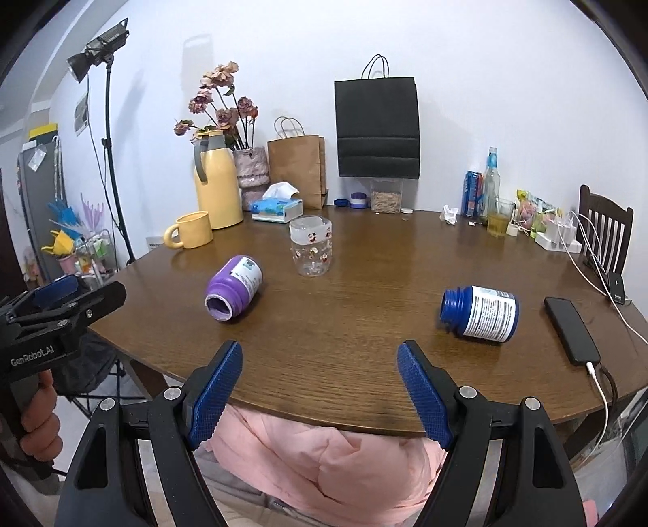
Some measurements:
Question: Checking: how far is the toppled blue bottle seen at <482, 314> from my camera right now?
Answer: 0.237 m

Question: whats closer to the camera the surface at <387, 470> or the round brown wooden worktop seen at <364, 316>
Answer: the surface at <387, 470>

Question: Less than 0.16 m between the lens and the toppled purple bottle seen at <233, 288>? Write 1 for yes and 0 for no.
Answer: 0

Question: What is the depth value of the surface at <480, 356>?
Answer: 0.243 m

